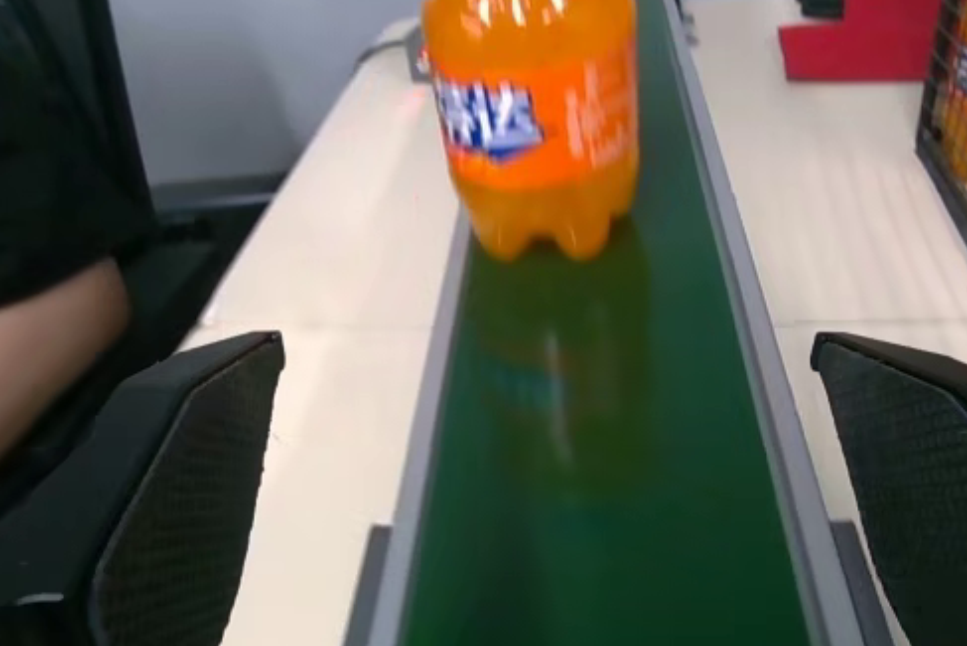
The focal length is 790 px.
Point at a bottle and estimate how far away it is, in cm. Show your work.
Pixel: (527, 4)
Edge pixels: (425, 42), (633, 23)
Size in pixels = √((633 - 425)² + (42 - 23)²) = 209 px
Real size ≈ 5.8 cm
Depth = focal length × real size / size in pixels = 790 × 5.8 / 209 = 21.9 cm
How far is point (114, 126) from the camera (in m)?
0.707
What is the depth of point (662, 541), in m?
0.156
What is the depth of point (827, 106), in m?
0.443
